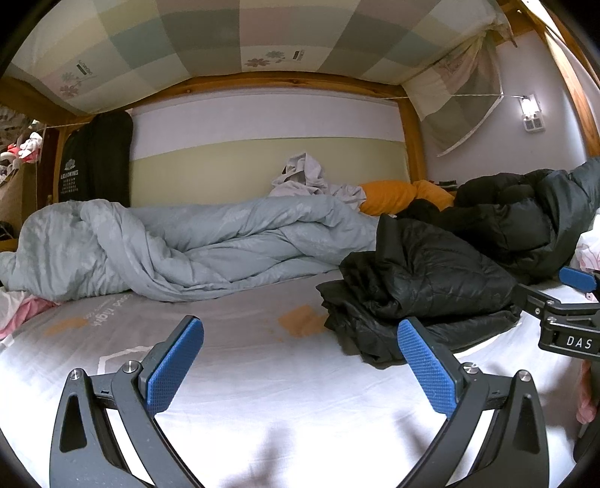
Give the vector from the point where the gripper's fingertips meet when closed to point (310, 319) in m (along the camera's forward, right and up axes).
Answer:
(0.264, 0.022, -0.086)

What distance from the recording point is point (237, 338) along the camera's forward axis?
342 mm

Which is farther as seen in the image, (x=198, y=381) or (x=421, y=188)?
(x=421, y=188)

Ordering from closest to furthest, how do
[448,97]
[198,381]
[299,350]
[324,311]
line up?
[198,381]
[299,350]
[324,311]
[448,97]

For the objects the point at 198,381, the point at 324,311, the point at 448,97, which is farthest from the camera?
the point at 448,97

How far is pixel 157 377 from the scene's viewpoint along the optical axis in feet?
0.207

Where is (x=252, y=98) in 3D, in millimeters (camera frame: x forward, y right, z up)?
(909, -220, 726)

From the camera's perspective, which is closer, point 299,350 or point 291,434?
point 291,434

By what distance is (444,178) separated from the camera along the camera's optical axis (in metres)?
0.935

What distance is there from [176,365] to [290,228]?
0.589m

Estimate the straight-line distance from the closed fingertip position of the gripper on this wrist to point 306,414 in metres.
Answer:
0.133

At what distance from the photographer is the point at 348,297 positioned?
26.9 centimetres

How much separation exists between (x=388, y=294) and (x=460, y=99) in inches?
38.63

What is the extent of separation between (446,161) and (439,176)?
94 mm

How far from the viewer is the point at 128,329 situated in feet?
1.167

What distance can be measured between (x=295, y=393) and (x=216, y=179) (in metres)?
0.925

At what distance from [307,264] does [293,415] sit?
0.501 metres

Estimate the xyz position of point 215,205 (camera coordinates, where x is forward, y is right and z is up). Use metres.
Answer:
(0.692, -0.264, 0.144)

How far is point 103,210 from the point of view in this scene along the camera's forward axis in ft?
1.758

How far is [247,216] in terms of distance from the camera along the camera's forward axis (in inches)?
24.70

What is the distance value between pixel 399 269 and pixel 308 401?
0.586ft

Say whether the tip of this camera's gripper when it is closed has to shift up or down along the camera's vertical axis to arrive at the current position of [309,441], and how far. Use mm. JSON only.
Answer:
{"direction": "down", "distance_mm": 130}

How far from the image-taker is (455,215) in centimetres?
41.9

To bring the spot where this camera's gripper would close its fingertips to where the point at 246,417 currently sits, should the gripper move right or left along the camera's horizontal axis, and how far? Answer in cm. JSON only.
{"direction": "left", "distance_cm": 5.0}

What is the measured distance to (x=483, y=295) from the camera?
211 millimetres

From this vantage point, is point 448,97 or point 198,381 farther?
point 448,97

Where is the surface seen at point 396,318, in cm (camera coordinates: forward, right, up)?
(22.8, 10.8, -7.4)
